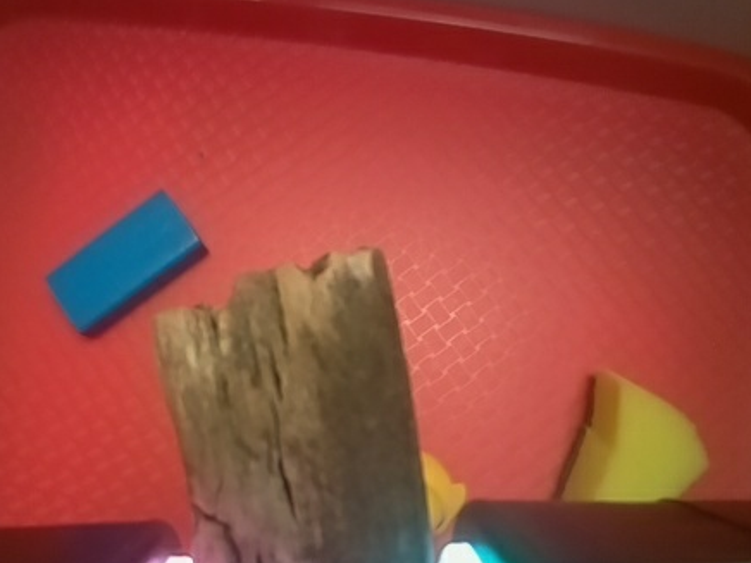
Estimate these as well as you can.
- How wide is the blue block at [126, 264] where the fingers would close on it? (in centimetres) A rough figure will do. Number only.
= 3
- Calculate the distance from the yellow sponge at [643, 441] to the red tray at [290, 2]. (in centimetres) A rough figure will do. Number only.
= 22
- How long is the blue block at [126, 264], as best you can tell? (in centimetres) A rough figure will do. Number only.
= 6
